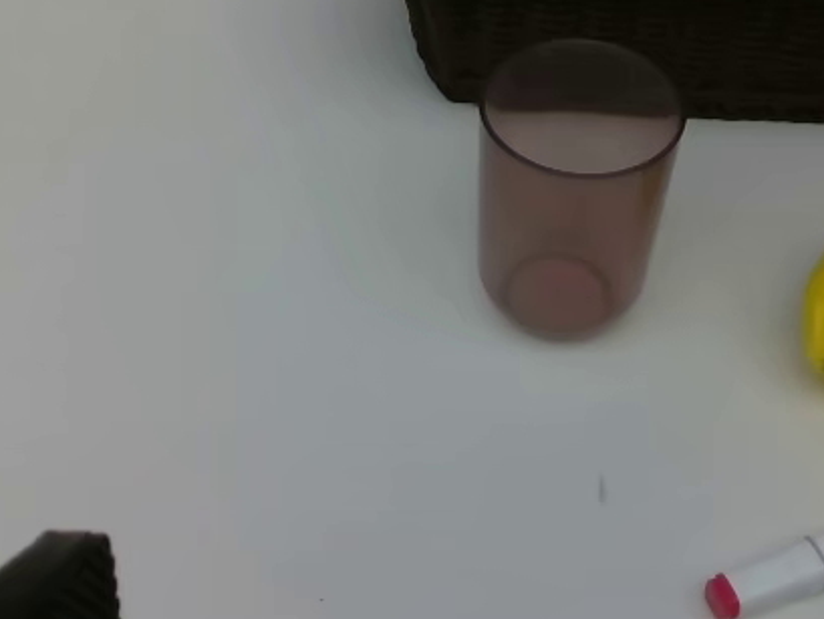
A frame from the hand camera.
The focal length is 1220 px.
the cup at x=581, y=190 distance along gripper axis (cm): 26
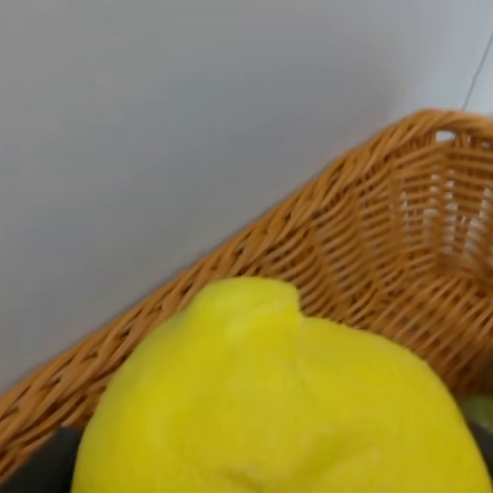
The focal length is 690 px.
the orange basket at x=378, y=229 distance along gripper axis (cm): 15
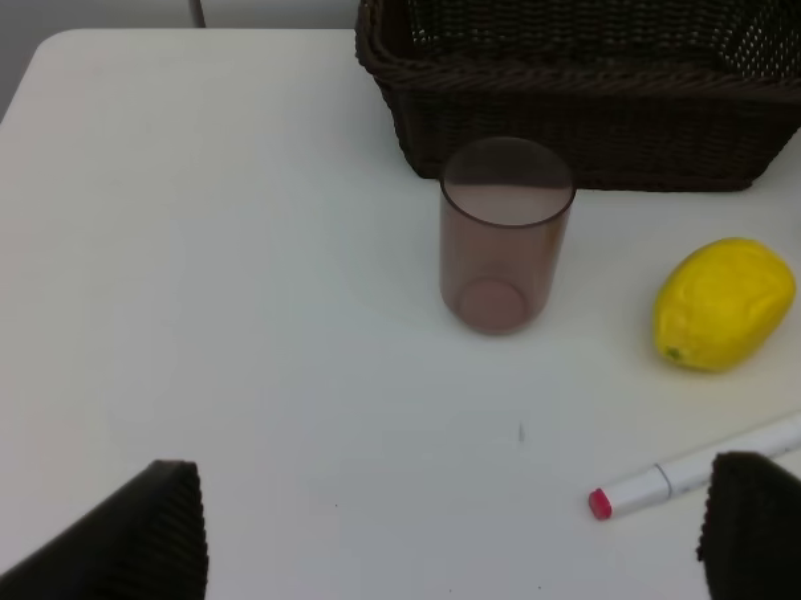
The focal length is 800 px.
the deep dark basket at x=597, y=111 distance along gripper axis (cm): 37
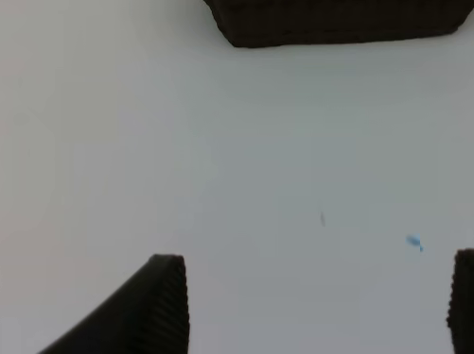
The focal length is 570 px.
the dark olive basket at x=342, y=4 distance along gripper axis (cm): 40
